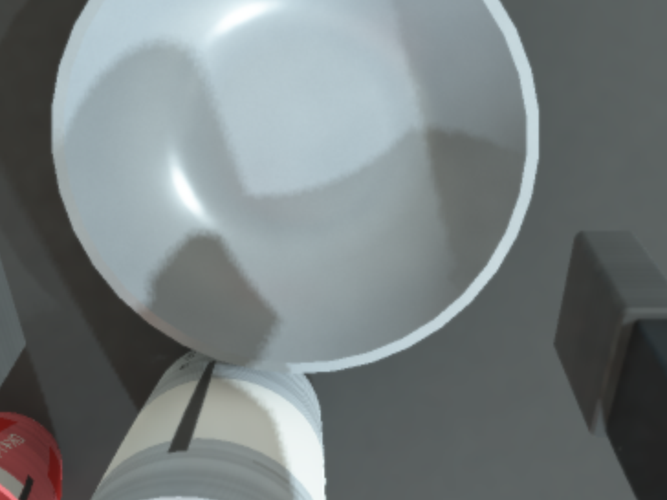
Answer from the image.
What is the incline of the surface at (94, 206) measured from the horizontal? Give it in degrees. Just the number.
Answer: 63
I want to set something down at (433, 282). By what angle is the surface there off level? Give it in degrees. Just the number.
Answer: 58
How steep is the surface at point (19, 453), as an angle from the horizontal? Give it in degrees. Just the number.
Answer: 75
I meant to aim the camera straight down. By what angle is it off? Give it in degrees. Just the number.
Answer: 18
